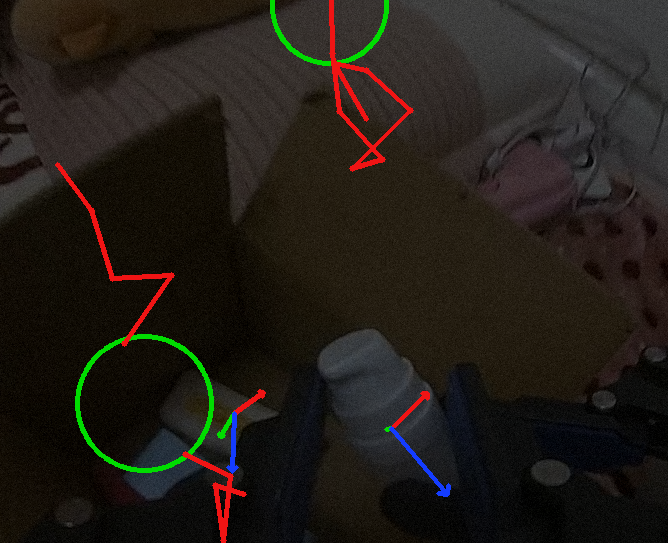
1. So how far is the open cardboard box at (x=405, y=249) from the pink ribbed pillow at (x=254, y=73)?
19.7 centimeters
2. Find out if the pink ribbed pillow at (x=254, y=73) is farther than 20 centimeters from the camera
yes
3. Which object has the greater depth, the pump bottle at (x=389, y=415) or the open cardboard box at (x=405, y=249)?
the open cardboard box
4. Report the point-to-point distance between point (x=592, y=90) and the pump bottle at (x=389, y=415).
46.4 centimeters
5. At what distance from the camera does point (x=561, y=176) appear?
37.0 centimeters
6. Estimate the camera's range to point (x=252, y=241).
21.4 centimeters
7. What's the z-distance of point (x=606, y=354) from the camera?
14.9 centimeters
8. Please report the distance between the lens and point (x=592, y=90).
44.1 centimeters
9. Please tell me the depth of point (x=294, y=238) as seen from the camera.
20.3 centimeters
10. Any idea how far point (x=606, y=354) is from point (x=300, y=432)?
11.0 centimeters
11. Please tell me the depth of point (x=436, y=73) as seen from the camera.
33.2 centimeters
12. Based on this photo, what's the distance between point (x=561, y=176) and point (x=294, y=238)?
26.4 centimeters
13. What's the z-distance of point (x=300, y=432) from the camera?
9.4 centimeters
